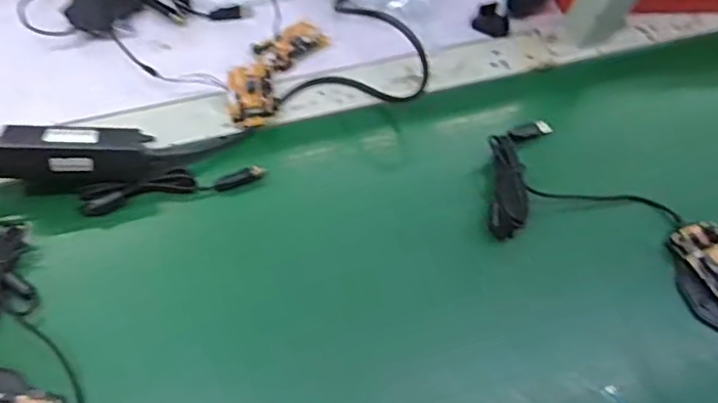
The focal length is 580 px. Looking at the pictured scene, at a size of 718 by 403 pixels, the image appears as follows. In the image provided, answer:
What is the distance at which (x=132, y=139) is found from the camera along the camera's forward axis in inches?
18.79

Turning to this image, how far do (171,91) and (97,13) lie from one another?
0.108 m

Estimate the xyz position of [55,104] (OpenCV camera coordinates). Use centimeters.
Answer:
(-30.5, -9.7, 55.0)

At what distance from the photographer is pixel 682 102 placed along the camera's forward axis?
30.88 inches

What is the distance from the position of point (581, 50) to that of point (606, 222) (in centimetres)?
20.1

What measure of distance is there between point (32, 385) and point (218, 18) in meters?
0.407

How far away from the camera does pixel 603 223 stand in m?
0.544

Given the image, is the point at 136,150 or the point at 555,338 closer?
the point at 136,150

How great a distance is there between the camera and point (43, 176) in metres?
0.438

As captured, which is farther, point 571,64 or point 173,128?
point 571,64

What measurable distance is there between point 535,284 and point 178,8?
455 mm

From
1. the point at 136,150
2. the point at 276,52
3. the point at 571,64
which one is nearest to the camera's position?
the point at 136,150

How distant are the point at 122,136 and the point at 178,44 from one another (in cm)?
15.8

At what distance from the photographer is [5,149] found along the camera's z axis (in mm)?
426

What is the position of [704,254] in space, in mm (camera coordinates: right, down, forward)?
(275, 46, 520)

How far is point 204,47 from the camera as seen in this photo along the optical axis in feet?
1.975

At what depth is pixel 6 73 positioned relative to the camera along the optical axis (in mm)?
542

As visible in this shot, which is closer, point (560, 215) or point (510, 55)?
point (560, 215)

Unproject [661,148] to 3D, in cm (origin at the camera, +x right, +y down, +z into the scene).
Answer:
(38.7, -6.5, 84.2)

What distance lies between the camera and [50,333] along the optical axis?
0.396 meters

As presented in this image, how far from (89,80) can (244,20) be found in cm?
17.2

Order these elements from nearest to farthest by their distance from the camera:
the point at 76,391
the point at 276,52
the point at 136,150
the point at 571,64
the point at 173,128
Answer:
1. the point at 76,391
2. the point at 136,150
3. the point at 173,128
4. the point at 276,52
5. the point at 571,64

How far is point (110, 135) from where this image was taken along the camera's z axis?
47.4 centimetres
